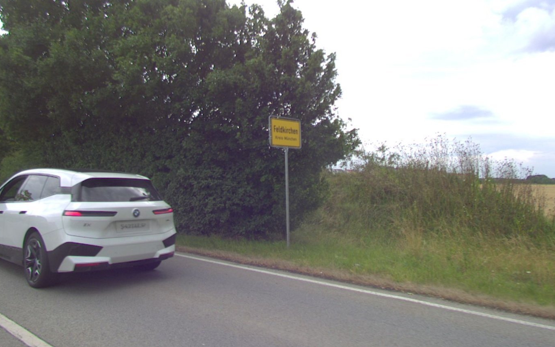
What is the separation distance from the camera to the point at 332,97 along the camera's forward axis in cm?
973

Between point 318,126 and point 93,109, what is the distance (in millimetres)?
6433

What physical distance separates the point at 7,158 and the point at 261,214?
18.6 meters

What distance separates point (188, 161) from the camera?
10.9m

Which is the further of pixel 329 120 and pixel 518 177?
pixel 518 177

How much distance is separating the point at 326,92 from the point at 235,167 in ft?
10.1

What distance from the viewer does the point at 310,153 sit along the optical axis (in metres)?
10.3

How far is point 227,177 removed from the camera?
10.5 metres

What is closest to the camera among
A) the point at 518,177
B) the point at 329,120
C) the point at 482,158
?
the point at 329,120

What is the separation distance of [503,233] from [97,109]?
11.8 m

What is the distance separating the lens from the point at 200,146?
1074 cm

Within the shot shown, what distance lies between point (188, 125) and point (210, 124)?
1.11m

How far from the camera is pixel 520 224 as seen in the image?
12430 millimetres

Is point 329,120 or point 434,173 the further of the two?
point 434,173

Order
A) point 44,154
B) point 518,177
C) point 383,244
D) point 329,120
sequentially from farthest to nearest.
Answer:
1. point 44,154
2. point 518,177
3. point 383,244
4. point 329,120

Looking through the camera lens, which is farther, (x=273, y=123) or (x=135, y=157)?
(x=135, y=157)

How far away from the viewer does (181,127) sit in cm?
1119

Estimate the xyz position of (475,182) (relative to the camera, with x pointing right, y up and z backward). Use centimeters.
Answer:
(599, -25, -1258)

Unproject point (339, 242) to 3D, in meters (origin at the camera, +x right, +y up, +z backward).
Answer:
(1.91, -2.07, -12.64)

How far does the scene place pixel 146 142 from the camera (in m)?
11.8

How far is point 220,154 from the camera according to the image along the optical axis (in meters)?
11.0

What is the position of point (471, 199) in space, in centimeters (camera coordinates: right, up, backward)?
(601, -78, -1291)

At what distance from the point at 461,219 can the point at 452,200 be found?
1.31m
